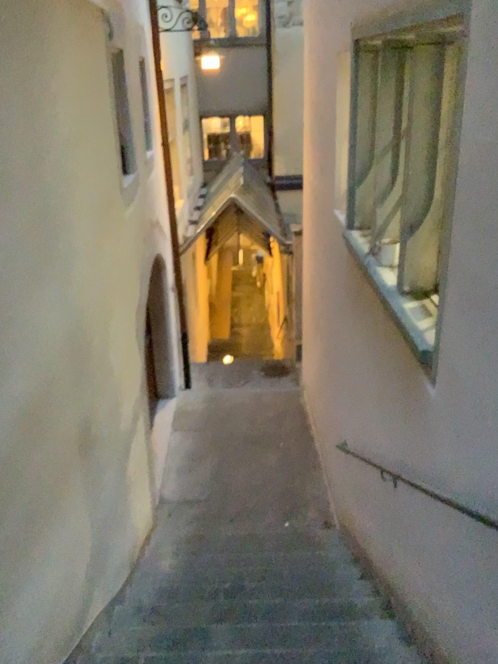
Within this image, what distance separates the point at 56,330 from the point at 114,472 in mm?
1431

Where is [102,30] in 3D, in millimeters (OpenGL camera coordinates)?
(-921, 1894, -3908)

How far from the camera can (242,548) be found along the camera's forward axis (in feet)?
15.6

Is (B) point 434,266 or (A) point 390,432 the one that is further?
(A) point 390,432

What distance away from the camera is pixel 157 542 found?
195 inches

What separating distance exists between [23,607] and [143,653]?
3.10 feet

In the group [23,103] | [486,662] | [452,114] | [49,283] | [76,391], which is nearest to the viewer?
[486,662]

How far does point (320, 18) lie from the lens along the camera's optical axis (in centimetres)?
489

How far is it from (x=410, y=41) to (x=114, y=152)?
1.98 m

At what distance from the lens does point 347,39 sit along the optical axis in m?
4.39

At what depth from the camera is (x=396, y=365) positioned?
10.8 feet

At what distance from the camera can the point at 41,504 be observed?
7.75 feet

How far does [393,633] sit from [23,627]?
1.85m

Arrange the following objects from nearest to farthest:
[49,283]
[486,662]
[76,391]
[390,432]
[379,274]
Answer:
[486,662] → [49,283] → [76,391] → [390,432] → [379,274]

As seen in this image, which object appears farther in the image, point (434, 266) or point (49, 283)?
point (434, 266)

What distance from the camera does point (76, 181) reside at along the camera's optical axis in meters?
3.06

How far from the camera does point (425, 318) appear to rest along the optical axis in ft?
9.40

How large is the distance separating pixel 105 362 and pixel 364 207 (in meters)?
1.95

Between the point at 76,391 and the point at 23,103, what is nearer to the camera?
the point at 23,103

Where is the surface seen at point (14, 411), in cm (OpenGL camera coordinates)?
(-80, -27, -210)

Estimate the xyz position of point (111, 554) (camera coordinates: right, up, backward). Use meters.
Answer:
(-0.80, -1.29, -3.58)

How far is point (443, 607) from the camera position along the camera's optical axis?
253 centimetres

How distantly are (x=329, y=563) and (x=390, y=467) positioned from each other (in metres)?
1.25
